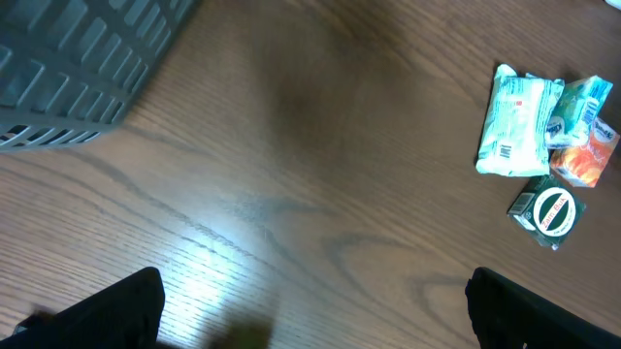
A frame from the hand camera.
direct distance the point at column 253, row 285–the point at column 115, row 152 (inches): 8
the point at column 328, row 233 depth (inches): 13
the point at column 253, row 285 depth estimate (inches): 13
depth of the point at column 359, row 139 (inches): 14
